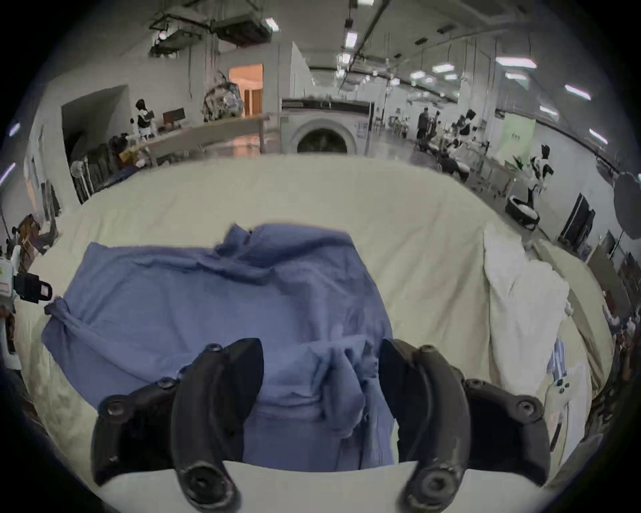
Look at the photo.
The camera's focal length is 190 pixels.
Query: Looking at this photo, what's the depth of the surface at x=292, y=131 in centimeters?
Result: The camera is separated from the surface at x=292, y=131 by 108.1 cm.
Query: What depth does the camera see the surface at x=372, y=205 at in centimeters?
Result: From where the picture was taken, the surface at x=372, y=205 is about 39.5 cm away.
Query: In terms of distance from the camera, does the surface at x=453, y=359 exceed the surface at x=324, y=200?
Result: No
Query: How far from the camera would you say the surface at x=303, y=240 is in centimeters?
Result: From where the picture was taken, the surface at x=303, y=240 is about 24.7 cm away.
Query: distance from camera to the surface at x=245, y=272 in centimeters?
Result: In this image, the depth of the surface at x=245, y=272 is roughly 22.5 cm.
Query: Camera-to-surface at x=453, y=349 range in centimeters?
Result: Seen from the camera, the surface at x=453, y=349 lies at a depth of 17.2 cm.
